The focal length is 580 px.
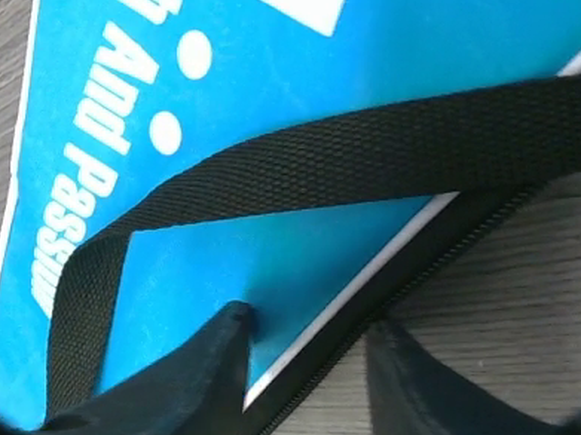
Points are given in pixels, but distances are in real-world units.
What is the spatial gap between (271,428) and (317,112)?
0.095 m

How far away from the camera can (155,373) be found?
3.88 inches

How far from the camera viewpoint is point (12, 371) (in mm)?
224

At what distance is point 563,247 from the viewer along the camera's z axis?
12.2 centimetres

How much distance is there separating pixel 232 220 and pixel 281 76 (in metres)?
0.038

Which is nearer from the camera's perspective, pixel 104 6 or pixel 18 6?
pixel 104 6

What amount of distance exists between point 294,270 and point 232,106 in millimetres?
43

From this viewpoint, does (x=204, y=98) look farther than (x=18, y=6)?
No

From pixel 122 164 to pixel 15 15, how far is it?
8.8 cm

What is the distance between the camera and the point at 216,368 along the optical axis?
102mm

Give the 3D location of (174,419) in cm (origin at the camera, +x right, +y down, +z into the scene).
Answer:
(-1.6, 2.7, 7.8)

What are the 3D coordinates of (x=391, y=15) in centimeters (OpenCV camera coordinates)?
(2.0, -4.0, 11.7)

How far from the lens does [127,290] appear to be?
179 mm

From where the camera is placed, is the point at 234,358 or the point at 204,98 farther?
the point at 204,98

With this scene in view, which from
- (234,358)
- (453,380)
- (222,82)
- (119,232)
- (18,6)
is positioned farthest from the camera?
(18,6)

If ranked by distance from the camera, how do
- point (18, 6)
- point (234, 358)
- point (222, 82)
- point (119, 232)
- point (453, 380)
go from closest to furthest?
1. point (453, 380)
2. point (234, 358)
3. point (222, 82)
4. point (119, 232)
5. point (18, 6)

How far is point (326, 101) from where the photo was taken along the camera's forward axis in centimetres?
13.1

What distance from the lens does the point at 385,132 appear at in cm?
11.8

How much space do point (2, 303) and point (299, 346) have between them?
13.0 centimetres

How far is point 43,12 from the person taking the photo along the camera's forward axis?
17.0 cm

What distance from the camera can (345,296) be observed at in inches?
5.33

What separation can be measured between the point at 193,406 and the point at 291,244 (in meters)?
0.062

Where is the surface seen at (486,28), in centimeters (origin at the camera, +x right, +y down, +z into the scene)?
(3.6, -3.5, 10.8)
